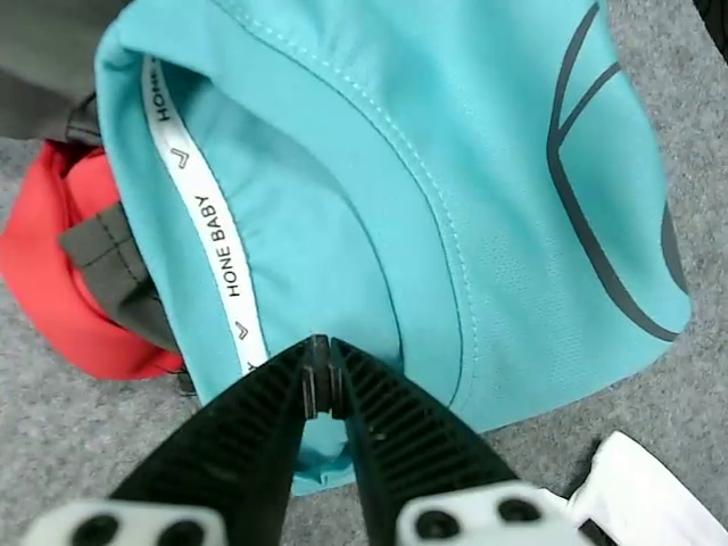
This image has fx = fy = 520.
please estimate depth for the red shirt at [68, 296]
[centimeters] 16.5 centimeters
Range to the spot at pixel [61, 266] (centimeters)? 16.2 centimeters
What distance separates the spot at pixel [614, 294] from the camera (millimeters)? 168 millimeters
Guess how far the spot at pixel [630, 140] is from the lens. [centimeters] 15.6 centimeters
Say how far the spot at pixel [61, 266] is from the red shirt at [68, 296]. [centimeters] 1.0 centimeters
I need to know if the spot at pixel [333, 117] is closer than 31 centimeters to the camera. Yes
